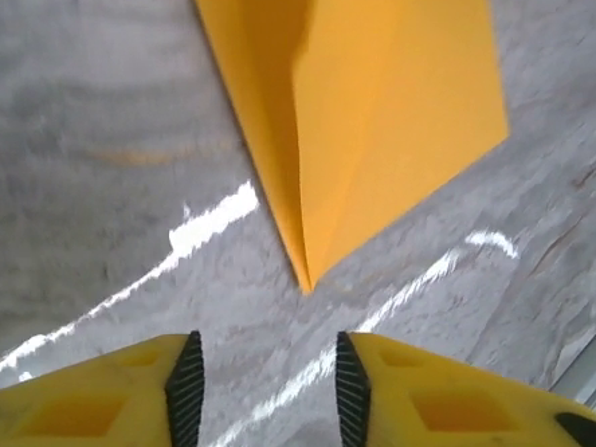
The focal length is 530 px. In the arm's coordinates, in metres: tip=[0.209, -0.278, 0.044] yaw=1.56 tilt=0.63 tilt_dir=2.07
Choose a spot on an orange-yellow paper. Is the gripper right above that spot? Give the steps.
Orange-yellow paper: pixel (345, 18)
Going straight down, the gripper lands at: (189, 296)
Gap right in the picture ≈ 0.042 m
Gap up in the picture ≈ 0.064 m
Picture right, in the arm's axes = (cos(yaw), sin(yaw)) = (cos(1.56), sin(1.56)) = (0.011, 1.000)
Picture up, in the arm's axes = (-sin(yaw), cos(yaw)) = (-1.000, 0.011)
Move = gap right × picture right + gap up × picture up = 0.042 × (0.011, 1.000) + 0.064 × (-1.000, 0.011) = (-0.064, 0.043) m
Goal = tip + move = (0.209, -0.278) + (-0.064, 0.043) = (0.145, -0.235) m
Length of the move = √((-0.064)² + 0.043²) = 0.077 m
Lined up (within 0.02 m)? 0.077 ≥ 0.02, so no
